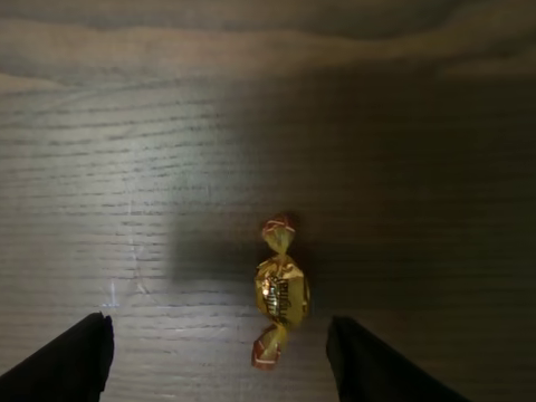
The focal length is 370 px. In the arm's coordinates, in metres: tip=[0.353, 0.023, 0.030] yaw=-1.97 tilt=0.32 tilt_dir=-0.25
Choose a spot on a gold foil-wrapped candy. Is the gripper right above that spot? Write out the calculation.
Gold foil-wrapped candy: pixel (279, 293)
Where the gripper would land: (232, 262)
Error right in the image ≈ 0.017 m
Error up in the image ≈ -0.005 m
Image right, in the arm's axes = (cos(yaw), sin(yaw)) = (cos(-1.97), sin(-1.97)) = (-0.389, -0.921)
Image up, in the arm's axes = (-sin(yaw), cos(yaw)) = (0.921, -0.389)
Move = error right · image right + error up · image up = 0.017 · (-0.389, -0.921) + (-0.005) · (0.921, -0.389) = (-0.011, -0.014) m
Target = tip + move = (0.353, 0.023) + (-0.011, -0.014) = (0.342, 0.009) m
Length of the move = √((-0.011)² + (-0.014)²) = 0.018 m
Lined up (within 0.02 m)? 0.018 < 0.02, so yes
